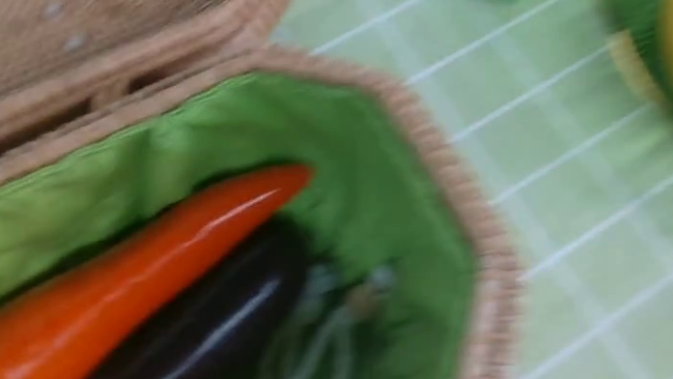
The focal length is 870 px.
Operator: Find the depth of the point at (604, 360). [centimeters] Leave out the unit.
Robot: 40.1
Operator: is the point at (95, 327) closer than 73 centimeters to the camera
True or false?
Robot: True
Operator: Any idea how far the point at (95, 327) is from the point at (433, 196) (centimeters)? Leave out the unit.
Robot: 14.0
